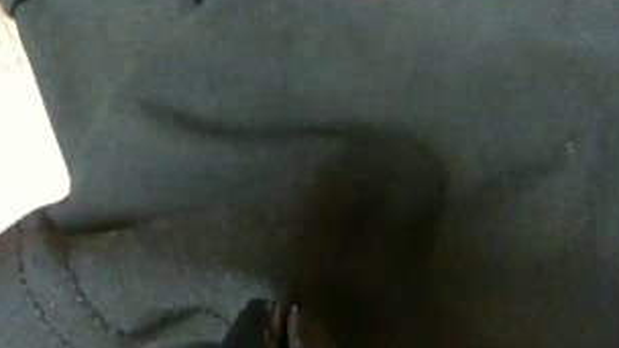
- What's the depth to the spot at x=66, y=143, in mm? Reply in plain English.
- The spot at x=66, y=143 is at a depth of 167 millimetres.
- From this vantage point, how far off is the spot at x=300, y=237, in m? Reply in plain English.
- The spot at x=300, y=237 appears at a camera distance of 0.154 metres.
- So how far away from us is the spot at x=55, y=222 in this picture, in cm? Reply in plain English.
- Measured from the camera, the spot at x=55, y=222 is 15.8 centimetres away.
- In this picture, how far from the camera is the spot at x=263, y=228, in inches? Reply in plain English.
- Relative to the camera, the spot at x=263, y=228 sits at a depth of 6.0 inches.
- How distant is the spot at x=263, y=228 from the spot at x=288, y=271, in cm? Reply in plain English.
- The spot at x=288, y=271 and the spot at x=263, y=228 are 1.1 centimetres apart.
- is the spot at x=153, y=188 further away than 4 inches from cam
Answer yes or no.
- Yes.
